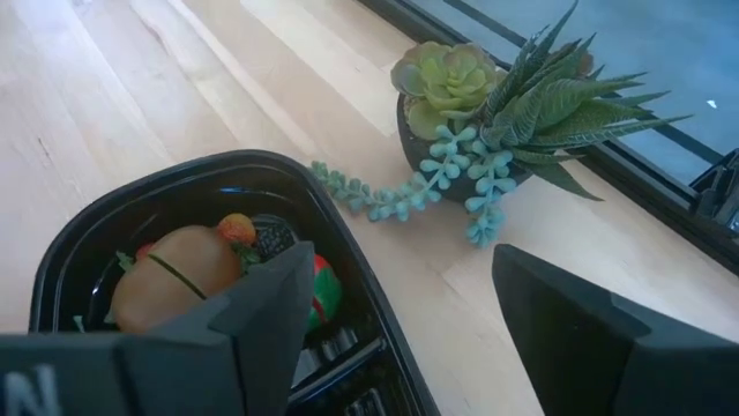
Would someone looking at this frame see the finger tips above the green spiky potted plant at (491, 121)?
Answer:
No.
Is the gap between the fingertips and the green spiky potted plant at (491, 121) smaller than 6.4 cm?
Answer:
No.
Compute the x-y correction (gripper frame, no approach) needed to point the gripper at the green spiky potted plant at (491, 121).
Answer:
5.4 cm to the right, 2.8 cm up.
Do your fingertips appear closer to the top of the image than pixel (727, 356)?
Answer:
Yes.
